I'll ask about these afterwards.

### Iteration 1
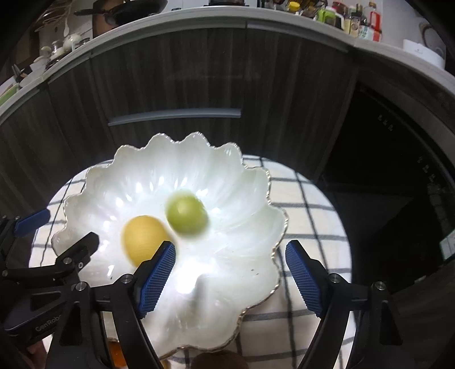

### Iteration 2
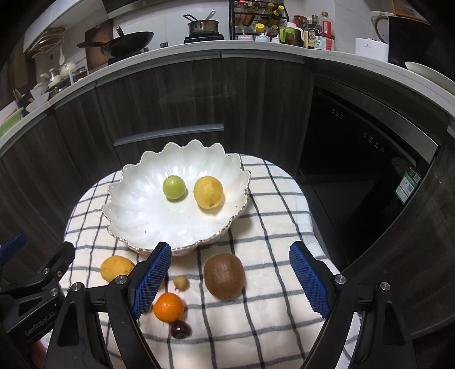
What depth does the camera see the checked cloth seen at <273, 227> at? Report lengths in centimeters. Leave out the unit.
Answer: 31.2
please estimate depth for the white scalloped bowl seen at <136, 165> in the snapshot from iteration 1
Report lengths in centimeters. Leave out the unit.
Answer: 25.0
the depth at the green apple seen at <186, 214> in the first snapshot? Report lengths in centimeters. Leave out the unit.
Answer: 19.0
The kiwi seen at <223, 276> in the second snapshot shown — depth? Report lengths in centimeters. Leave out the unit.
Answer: 20.8
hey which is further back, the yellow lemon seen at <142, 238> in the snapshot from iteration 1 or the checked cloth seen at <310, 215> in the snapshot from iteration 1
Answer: checked cloth
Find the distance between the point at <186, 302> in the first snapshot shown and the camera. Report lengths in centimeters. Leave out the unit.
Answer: 16.3
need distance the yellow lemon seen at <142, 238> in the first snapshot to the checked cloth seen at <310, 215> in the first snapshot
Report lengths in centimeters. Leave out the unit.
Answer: 22.9
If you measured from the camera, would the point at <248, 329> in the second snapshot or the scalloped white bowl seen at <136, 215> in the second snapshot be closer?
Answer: point at <248, 329> in the second snapshot
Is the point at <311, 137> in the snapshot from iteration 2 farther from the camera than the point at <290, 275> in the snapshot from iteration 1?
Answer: Yes.
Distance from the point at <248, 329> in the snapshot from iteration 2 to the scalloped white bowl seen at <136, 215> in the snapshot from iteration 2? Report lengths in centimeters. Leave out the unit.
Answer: 29.3
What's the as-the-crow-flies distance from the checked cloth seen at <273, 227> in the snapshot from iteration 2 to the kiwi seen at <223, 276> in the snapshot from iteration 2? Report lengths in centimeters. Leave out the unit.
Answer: 14.2
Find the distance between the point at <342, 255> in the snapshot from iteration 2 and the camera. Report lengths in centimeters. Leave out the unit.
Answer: 55.6
